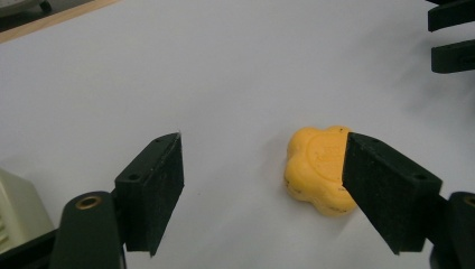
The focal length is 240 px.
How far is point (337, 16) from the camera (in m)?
0.322
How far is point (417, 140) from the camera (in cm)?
21.1
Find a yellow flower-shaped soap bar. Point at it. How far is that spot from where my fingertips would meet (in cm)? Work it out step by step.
Where the fingertips would meet: pixel (258, 150), depth: about 11.4 cm
Yellow flower-shaped soap bar: pixel (317, 146), depth: about 16.7 cm
Ahead = object depth - fingertip depth = 16.7 - 11.4 = 5.3 cm
Right of the fingertips: about 4.5 cm
Down from the fingertips: about 0.0 cm
Distance = sqrt(ahead^2 + right^2 + down^2) = sqrt(5.3^2 + 4.5^2 + 0.0^2) = 7.0 cm
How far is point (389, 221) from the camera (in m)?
0.075
